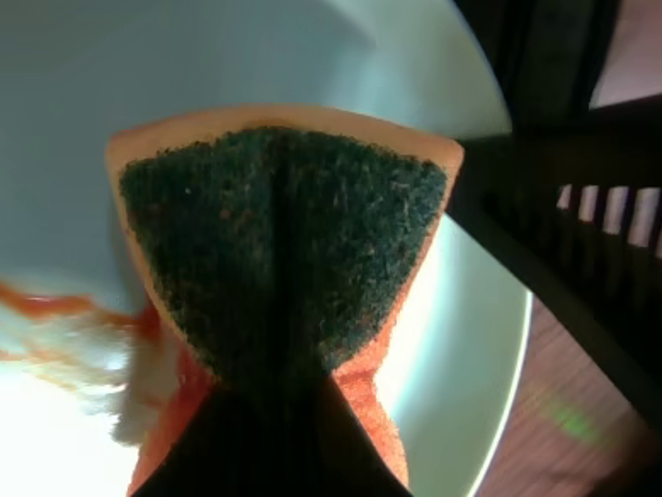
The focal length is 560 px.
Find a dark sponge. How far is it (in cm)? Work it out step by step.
Position in the image: (285, 215)
Edge pixels: (154, 292), (438, 212)
Span in the image = √((438 - 154)² + (292 - 212)²) = 295 px
Actual span ≈ 4.3 cm
Depth = focal length × actual span / span in the image = 560 × 4.3 / 295 = 8.2 cm
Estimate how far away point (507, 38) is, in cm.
15.9
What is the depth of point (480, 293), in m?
0.15
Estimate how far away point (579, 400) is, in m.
0.22
